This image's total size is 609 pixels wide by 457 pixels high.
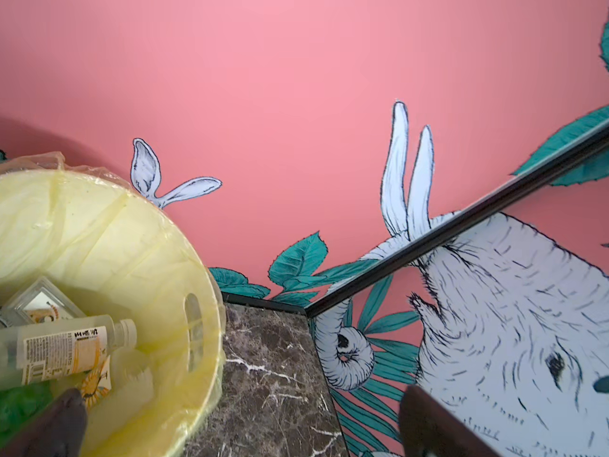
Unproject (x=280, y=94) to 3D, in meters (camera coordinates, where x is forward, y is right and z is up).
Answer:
(0.452, -0.038, 0.178)

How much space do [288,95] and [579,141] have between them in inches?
25.99

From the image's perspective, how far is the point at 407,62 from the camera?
49.6cm

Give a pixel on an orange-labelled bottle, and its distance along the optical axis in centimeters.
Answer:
[64,350], 31.5 centimeters

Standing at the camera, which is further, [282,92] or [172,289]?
[282,92]

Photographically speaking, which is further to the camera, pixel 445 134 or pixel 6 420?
pixel 445 134

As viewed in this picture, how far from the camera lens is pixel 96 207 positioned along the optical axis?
12.88 inches

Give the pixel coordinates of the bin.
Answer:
(138, 222)

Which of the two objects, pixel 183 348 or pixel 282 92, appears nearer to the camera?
pixel 183 348

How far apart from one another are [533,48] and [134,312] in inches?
27.41

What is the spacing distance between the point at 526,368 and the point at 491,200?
0.339 meters

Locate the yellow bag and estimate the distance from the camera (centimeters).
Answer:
[0, 222], 26.1 centimeters

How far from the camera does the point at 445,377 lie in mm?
836

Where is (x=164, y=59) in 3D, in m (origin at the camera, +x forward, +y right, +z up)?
(0.351, -0.166, 0.188)

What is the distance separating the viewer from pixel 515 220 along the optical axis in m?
0.835

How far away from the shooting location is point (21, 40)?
0.274 metres

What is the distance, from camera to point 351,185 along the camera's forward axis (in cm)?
66.9

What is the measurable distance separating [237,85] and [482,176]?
1.993ft

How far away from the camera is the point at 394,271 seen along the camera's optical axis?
3.155ft

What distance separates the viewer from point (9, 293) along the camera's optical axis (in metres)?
0.345
